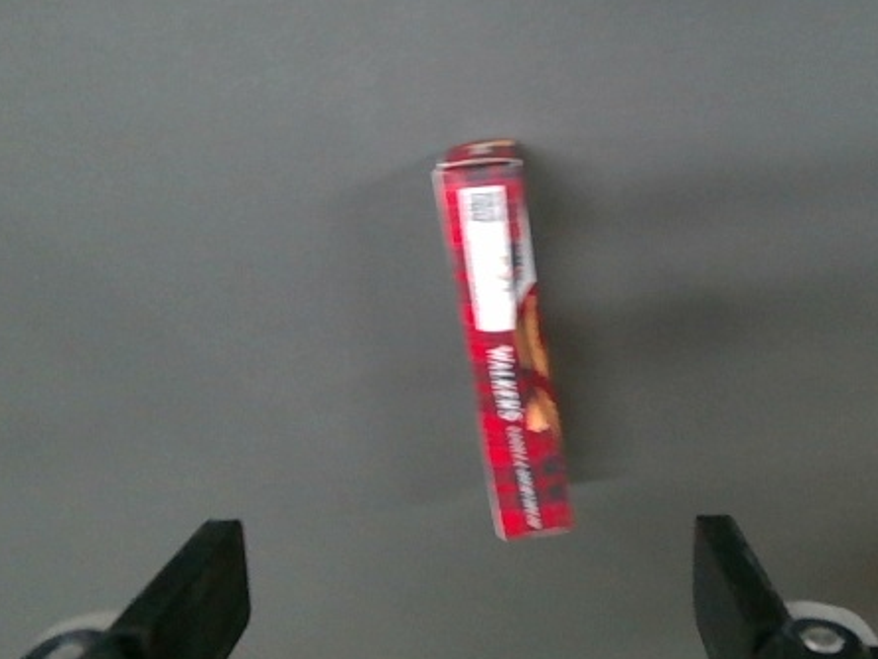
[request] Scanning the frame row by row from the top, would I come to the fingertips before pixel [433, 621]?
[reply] yes
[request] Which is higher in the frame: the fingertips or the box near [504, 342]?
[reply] the box near [504, 342]
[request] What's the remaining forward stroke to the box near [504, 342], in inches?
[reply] 8.8
